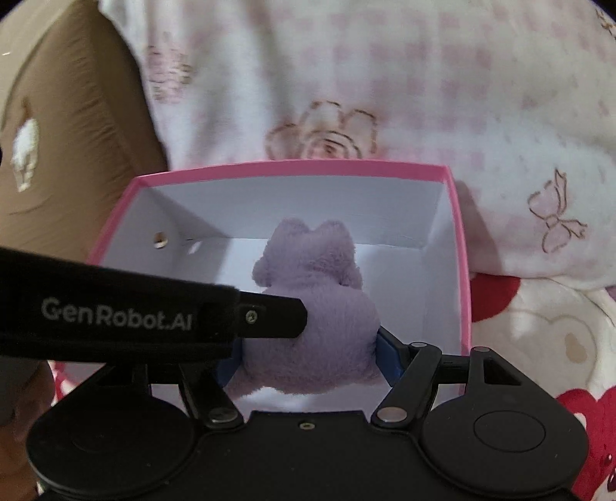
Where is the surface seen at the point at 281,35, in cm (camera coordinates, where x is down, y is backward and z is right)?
(-16.8, -16.0, -1.8)

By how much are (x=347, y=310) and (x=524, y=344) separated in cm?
19.9

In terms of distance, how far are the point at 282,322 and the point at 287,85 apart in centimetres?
17.8

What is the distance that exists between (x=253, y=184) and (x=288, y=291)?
0.417ft

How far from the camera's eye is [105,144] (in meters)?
0.238

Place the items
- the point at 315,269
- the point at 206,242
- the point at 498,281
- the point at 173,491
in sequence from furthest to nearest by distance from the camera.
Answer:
the point at 206,242, the point at 498,281, the point at 315,269, the point at 173,491

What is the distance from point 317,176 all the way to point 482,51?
161mm

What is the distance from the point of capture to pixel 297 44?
16.4cm

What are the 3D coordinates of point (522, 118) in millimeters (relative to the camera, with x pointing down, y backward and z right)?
(-111, -149, 163)

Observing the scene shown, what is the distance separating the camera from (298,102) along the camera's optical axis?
0.197 m

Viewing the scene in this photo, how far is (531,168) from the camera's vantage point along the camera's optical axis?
0.163 metres

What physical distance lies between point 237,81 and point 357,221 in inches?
6.13

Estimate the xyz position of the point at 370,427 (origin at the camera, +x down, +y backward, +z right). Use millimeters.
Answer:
(34, -52, 13)

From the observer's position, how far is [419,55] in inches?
5.85

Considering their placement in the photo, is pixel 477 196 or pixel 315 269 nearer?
pixel 315 269

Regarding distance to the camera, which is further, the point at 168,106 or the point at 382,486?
the point at 168,106

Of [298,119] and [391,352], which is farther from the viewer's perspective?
[298,119]

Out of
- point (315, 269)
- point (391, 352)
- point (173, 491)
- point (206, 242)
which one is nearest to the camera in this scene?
point (173, 491)

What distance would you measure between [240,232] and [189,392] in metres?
0.248

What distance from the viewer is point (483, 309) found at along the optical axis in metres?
0.223

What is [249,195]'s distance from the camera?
9.48 inches

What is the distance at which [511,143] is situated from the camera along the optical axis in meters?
0.164

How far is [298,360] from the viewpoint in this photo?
12.0cm
